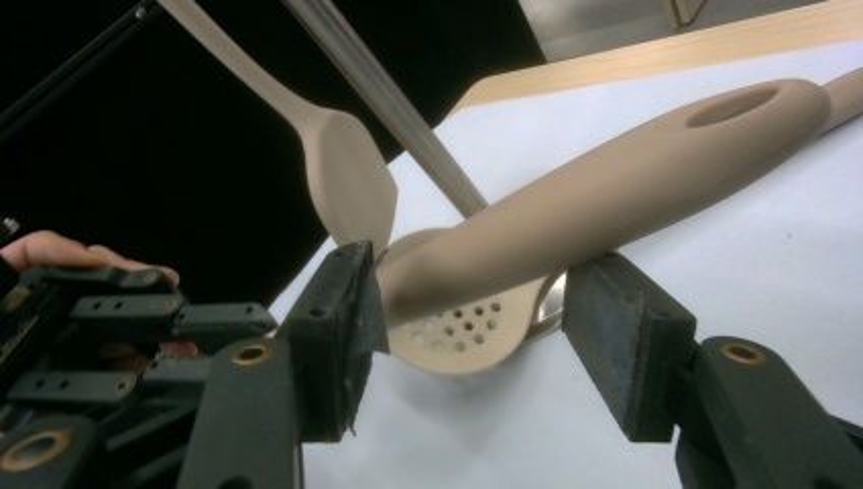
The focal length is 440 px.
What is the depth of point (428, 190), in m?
0.468
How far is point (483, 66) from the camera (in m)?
1.274
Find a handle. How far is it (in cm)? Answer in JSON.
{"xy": [693, 155], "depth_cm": 8.1}
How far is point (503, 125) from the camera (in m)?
0.465
